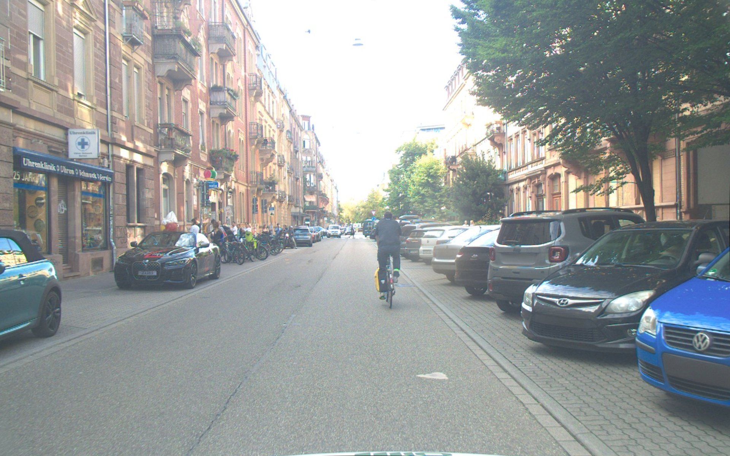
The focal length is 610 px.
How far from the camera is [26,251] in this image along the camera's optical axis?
26.4ft

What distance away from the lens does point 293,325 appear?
9732 millimetres

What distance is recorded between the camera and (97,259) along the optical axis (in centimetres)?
1893

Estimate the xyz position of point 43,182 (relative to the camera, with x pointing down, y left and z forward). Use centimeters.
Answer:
(-105, 859, 1612)

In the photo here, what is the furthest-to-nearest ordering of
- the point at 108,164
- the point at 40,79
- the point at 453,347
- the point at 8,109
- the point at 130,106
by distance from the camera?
the point at 130,106, the point at 108,164, the point at 40,79, the point at 8,109, the point at 453,347

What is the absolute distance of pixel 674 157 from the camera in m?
22.7

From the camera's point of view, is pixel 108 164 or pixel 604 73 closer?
pixel 604 73

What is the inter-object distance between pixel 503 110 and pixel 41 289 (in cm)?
1528

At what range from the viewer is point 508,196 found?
151 feet

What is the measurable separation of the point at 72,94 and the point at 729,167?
21.9 meters

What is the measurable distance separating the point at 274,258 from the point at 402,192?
45321 millimetres

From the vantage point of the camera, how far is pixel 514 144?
151ft

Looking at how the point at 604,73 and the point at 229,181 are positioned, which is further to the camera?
the point at 229,181

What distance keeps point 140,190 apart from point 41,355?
1680 centimetres

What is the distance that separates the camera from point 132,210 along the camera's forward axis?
22174 mm

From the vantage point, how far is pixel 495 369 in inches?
269

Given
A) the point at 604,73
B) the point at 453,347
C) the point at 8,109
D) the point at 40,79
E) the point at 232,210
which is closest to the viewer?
the point at 453,347

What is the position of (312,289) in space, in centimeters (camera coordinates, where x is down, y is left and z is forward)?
(157, 147, 1546)

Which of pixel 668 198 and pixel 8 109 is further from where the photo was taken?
pixel 668 198

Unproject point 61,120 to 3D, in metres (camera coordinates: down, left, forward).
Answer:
(-2.70, 8.47, 16.79)

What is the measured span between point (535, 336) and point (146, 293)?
9.91 metres

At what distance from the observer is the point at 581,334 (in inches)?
267

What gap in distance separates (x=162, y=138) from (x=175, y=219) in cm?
370
